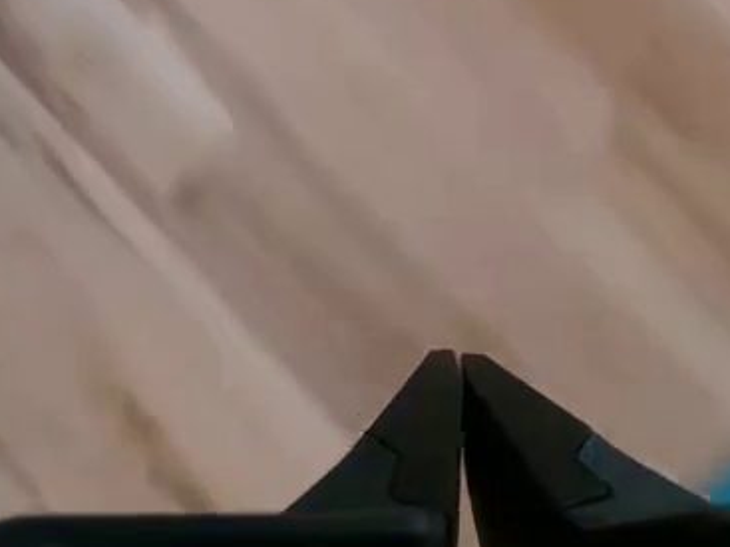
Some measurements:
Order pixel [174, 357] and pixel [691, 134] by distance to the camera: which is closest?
The nearer one is pixel [691, 134].
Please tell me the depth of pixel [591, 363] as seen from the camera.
Estimated at 18.4 cm.
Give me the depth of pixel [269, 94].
Somewhere near 20.9 cm.
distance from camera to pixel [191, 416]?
About 21.0 cm from the camera.
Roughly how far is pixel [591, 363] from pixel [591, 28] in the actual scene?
Best guess: 9.9 cm.
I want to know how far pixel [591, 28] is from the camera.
Approximately 18.8 cm.
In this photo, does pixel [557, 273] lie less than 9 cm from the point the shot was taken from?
No
